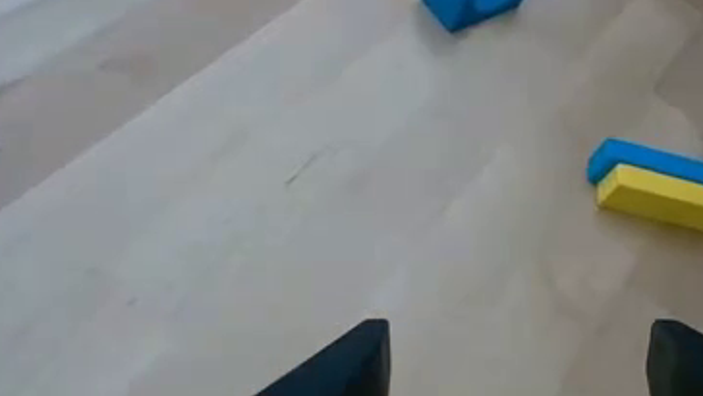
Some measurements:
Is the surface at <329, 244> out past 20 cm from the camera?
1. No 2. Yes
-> 2
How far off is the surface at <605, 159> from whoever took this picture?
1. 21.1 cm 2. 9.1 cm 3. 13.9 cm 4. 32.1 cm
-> 4
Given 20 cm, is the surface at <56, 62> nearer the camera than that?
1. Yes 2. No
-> 2
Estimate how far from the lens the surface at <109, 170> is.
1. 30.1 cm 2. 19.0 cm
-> 1
